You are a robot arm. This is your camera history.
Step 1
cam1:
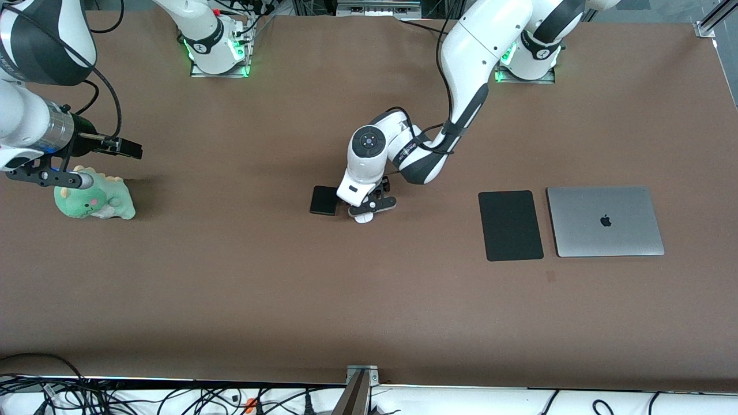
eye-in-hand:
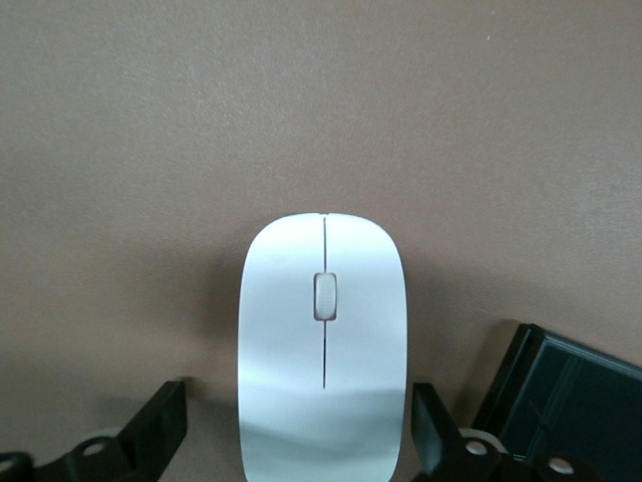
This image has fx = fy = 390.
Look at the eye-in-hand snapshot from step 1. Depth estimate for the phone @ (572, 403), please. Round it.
15 cm.
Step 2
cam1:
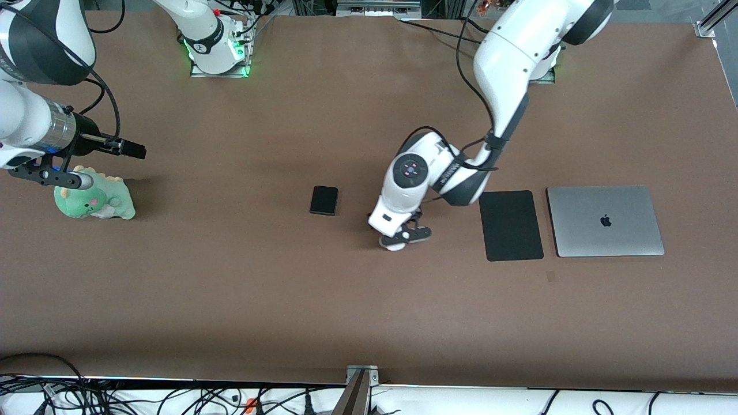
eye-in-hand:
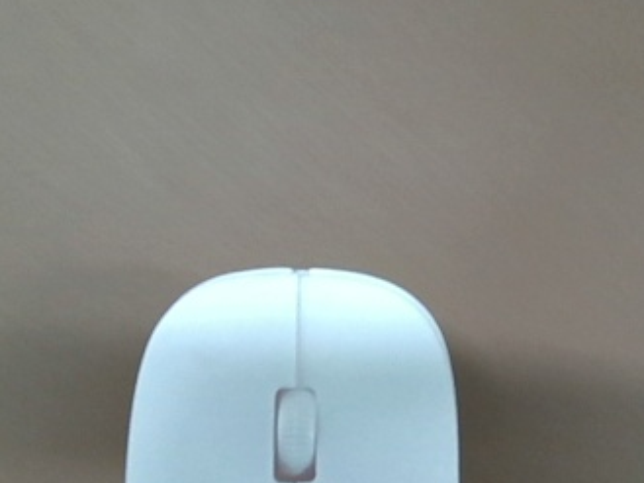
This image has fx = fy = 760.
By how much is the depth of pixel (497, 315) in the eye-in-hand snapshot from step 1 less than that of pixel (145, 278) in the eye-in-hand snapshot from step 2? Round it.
3 cm.
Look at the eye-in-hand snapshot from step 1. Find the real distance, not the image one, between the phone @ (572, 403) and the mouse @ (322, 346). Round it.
10 cm.
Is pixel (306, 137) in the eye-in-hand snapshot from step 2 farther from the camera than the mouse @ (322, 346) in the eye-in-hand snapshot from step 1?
Yes.
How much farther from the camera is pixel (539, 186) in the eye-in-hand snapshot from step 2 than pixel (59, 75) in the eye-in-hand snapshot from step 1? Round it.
5 cm.
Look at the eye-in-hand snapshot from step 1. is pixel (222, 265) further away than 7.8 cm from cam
Yes.
